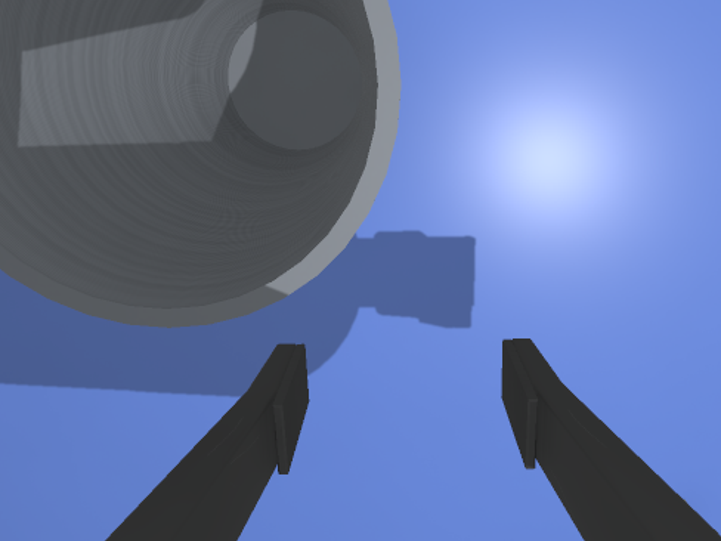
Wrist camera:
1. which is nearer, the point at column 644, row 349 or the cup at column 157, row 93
The cup at column 157, row 93
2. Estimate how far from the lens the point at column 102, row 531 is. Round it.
Roughly 24 cm
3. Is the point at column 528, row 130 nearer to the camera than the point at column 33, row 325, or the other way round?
The point at column 528, row 130
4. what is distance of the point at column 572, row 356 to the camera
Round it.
Roughly 20 cm
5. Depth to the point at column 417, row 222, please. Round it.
Roughly 19 cm
